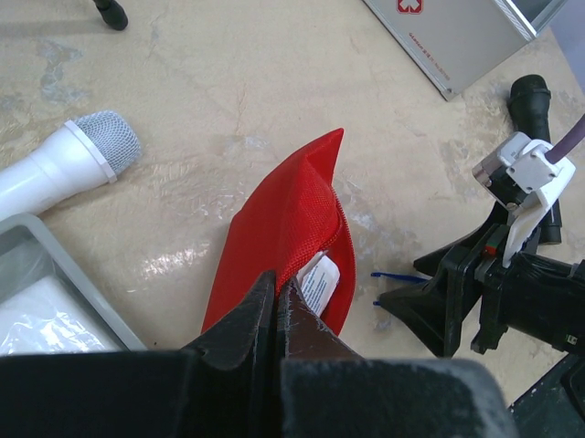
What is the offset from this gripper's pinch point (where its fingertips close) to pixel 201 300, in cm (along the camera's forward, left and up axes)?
(13.2, 6.8, -3.8)

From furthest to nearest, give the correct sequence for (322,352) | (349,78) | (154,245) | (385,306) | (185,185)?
(349,78), (385,306), (185,185), (154,245), (322,352)

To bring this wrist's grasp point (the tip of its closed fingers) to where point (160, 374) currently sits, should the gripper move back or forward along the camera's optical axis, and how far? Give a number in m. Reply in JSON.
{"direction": "back", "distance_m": 0.116}

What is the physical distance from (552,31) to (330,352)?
0.792 metres

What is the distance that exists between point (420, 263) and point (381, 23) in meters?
0.306

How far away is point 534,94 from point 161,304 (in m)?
0.520

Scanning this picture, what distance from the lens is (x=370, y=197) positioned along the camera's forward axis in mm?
370

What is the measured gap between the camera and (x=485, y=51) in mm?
389

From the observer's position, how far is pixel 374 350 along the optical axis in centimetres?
32.8

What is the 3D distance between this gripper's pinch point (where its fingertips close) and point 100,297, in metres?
0.142

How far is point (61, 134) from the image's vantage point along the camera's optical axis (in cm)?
23.1

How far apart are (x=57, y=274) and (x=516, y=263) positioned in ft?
0.997

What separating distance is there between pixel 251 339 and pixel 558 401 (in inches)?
18.57

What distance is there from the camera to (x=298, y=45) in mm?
385

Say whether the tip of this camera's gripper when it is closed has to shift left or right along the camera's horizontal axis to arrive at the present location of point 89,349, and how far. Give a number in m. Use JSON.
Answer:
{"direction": "left", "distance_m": 0.124}

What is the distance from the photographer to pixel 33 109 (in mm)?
267

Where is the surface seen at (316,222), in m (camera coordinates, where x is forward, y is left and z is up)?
(0.142, -0.007, 0.000)

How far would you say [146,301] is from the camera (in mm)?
265

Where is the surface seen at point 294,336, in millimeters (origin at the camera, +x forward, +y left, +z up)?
(83, 1, -27)

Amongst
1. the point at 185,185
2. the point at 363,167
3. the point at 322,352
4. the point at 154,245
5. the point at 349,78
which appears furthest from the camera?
the point at 349,78

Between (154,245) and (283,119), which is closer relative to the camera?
(154,245)

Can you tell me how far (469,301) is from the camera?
24.6cm

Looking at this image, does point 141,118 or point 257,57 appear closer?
point 141,118

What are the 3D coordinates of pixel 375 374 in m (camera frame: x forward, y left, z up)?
(0.033, -0.007, -0.014)

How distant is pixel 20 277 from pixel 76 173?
0.076 meters

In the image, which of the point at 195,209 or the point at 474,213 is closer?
the point at 195,209

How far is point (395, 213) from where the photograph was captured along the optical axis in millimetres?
378
